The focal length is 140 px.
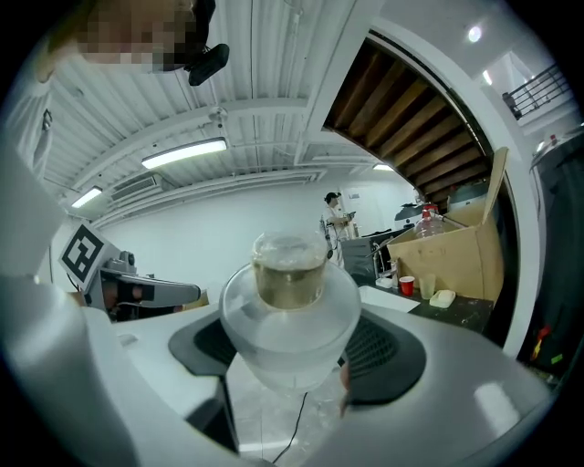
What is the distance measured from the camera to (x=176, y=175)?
2056 millimetres

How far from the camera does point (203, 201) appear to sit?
2547 mm

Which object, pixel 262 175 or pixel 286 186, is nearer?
pixel 262 175

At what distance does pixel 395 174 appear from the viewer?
3.676 m

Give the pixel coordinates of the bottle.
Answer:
(290, 300)

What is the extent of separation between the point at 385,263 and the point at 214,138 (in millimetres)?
2251

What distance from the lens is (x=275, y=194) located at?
9.364 ft

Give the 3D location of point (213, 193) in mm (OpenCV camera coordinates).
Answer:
(-1554, -757, 2492)

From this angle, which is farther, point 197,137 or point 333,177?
point 333,177

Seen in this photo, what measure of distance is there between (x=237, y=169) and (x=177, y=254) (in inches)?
82.86

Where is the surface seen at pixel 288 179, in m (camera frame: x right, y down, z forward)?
(-0.063, -1.117, 2.823)

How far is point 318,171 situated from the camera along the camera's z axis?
2.625 m

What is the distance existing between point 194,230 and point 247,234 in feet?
3.593

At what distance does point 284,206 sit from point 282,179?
1.898 ft

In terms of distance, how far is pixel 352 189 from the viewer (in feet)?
10.604

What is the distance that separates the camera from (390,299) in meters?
0.575

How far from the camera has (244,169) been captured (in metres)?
2.562

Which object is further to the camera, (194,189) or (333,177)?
(333,177)
